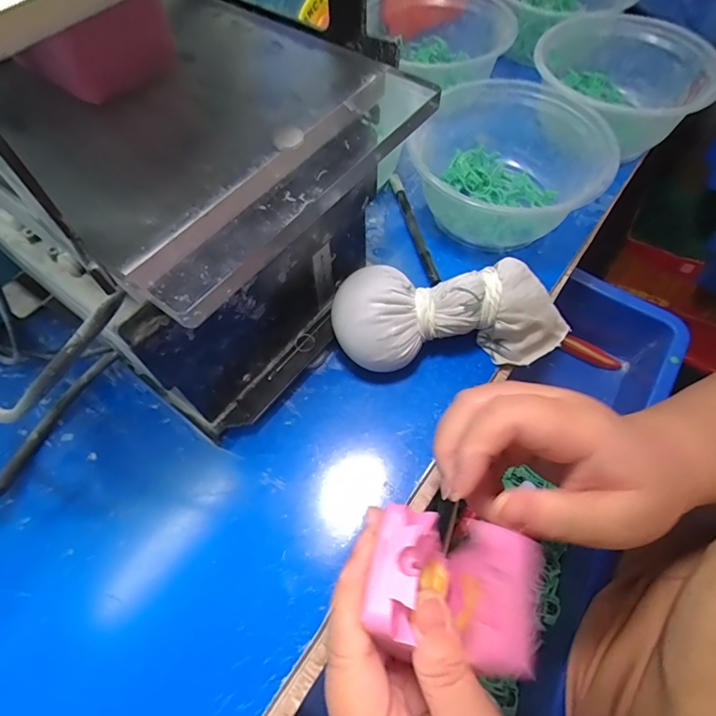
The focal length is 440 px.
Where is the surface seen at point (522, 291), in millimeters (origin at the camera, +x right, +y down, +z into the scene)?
(96, -39, 258)

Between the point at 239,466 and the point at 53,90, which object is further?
the point at 239,466

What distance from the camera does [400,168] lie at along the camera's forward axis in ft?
1.17

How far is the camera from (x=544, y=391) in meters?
0.20

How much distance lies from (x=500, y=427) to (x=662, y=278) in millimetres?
550

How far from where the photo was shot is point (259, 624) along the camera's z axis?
21.8 cm

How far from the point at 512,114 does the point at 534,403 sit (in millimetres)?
264

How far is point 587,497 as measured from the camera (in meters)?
0.18

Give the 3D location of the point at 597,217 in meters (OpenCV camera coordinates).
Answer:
(0.186, -0.109, 0.341)

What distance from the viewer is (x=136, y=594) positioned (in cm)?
22.5

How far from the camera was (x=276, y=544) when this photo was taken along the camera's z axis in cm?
23.7

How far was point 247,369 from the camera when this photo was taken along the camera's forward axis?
25.4 centimetres

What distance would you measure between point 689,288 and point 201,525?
64.1 centimetres

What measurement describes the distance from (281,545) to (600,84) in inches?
17.94

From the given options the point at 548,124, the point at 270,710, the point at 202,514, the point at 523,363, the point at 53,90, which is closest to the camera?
the point at 53,90

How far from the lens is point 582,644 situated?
283 millimetres

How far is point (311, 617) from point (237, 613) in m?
0.04

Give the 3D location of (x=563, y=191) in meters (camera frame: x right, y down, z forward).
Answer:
(0.150, -0.121, 0.322)

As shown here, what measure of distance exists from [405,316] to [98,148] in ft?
0.54

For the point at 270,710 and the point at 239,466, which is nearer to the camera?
the point at 270,710

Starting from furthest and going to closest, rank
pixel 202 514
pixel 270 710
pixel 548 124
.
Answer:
pixel 548 124 → pixel 202 514 → pixel 270 710

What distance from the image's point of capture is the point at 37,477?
10.12 inches

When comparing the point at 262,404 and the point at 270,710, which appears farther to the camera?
the point at 262,404
